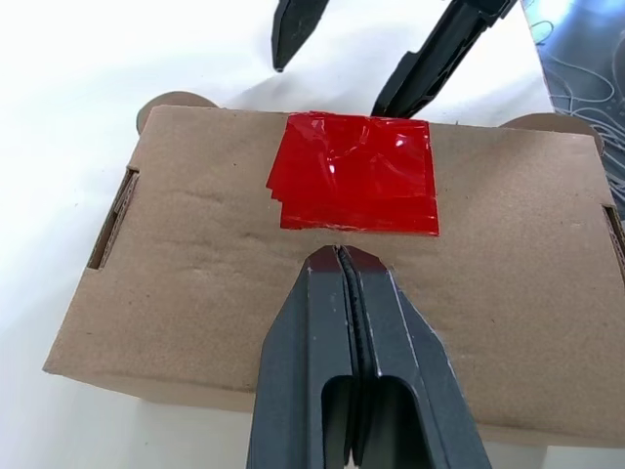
1. Taking depth into account, what's the distance between the surface at x=230, y=274 and the surface at x=69, y=319, in inches?
1.6 in
2. Work out how far the surface at x=257, y=263 is from the camera's viewpoint. Give it in inches.
4.1 in
3. The surface at x=230, y=274 is less than 9 in from camera, true? (Y/N)
Y
4. Could you figure out which of the surface at x=69, y=319 and the surface at x=296, y=150 is farther away?
the surface at x=296, y=150
5. How far does the surface at x=217, y=132 lie from the point of view of this shot, in inches?
5.1 in
6. please estimate depth for the surface at x=497, y=404
Give it in inches.
3.4 in
7. Measure the straight-line distance from the surface at x=497, y=404 to the surface at x=217, y=132. Give it in inches.
4.4 in
8. How far away from the viewer does the surface at x=583, y=369 sit, in inches?
3.5 in
